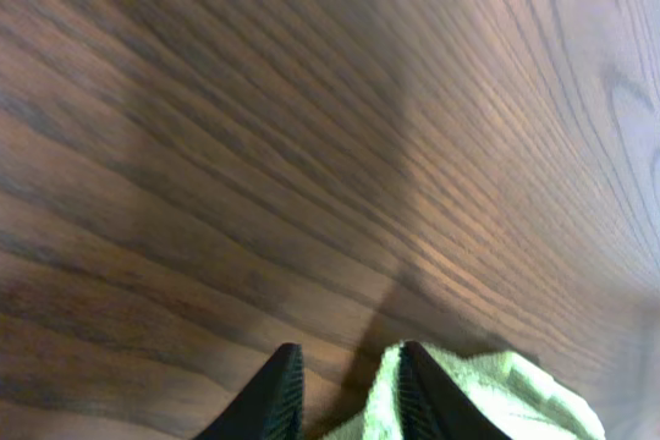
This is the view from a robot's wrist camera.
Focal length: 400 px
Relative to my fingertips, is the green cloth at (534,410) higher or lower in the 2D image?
lower
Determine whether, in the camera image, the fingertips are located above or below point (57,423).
above
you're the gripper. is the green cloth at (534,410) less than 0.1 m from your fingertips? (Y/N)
N
